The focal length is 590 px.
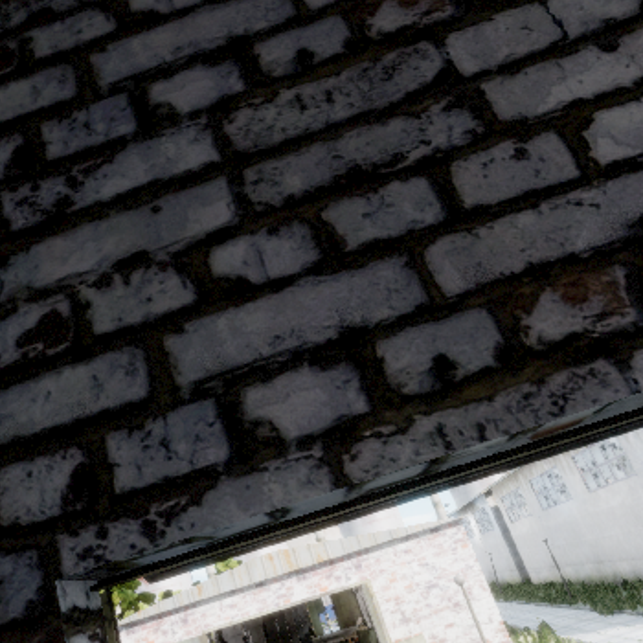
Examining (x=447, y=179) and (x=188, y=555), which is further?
(x=447, y=179)

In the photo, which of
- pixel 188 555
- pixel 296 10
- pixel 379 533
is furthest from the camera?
pixel 379 533

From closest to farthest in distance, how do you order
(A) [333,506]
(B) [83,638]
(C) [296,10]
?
1. (B) [83,638]
2. (A) [333,506]
3. (C) [296,10]

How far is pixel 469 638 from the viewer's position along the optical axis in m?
17.8

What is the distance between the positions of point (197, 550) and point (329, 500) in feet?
1.57

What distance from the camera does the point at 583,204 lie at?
1.95 metres

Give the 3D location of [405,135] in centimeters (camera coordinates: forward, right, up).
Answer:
(209, 26, 61)

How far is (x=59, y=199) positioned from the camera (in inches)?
81.1

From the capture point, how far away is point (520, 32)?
2249 millimetres

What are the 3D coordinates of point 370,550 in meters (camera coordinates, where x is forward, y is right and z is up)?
(18.99, 1.54, -7.57)

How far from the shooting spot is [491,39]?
224 cm

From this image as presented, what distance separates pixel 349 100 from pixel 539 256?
2.78ft

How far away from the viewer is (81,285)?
75.1 inches

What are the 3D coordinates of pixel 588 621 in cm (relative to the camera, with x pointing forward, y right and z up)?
(2453, 1085, -1244)

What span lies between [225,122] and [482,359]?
122 cm

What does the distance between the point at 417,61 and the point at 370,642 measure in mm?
30333

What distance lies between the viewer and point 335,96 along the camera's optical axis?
2180 millimetres

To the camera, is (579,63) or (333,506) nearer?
(333,506)

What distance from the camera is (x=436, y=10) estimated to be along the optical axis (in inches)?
91.3

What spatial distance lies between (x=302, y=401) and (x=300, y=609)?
198 ft

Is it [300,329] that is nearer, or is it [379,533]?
[300,329]

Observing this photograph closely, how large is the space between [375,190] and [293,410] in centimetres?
79

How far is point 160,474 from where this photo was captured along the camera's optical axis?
64.2 inches
